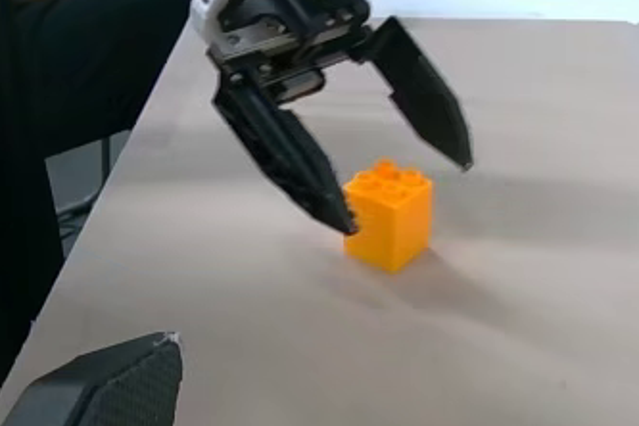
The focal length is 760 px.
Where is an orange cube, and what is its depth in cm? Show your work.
Location: (388, 196)
Endpoints: (388, 160), (388, 269)
Apparent size = 269 − 160 = 109 px
Real size ≈ 4.9 cm
Depth = focal length × real size / apparent size = 760 × 4.9 / 109 = 34.2 cm
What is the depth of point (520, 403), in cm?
27.7
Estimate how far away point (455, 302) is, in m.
0.33
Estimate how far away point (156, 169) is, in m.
0.42
